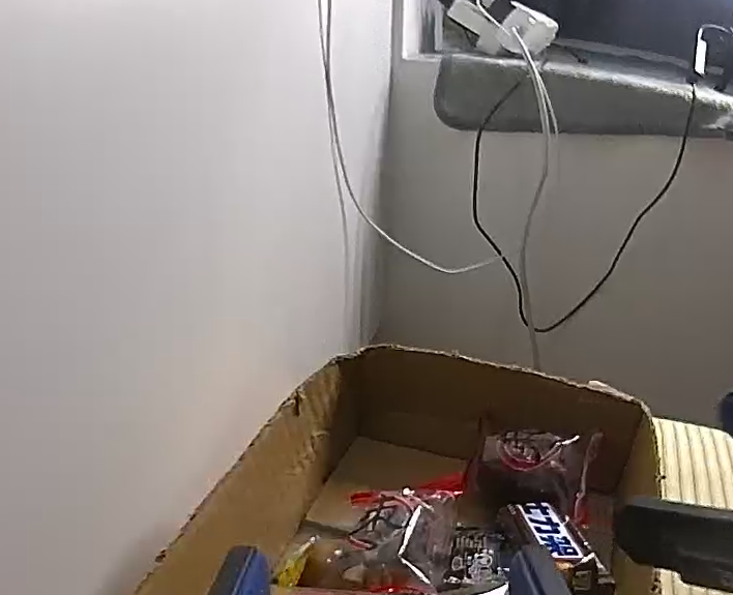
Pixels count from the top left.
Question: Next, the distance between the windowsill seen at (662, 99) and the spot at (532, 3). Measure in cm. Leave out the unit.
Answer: 86.3

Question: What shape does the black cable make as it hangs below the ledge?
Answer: A loose U-shaped loop

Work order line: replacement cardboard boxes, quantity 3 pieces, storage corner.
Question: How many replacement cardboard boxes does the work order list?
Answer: 3 pieces

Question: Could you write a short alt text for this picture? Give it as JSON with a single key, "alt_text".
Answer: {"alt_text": "An open cardboard box holding packaged items, set beside a white wall with cables hanging from a ledge above."}

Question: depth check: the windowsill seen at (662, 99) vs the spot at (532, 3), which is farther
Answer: spot at (532, 3)

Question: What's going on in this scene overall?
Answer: An open cardboard box with several packaged items, some in clear and red plastic wrapping, sits in the corner by a pale wall. Behind it, white and black cables hang down from a grey ledge with white plugs or adapters on it. Parts of a gripper show at the bottom edge of the view.

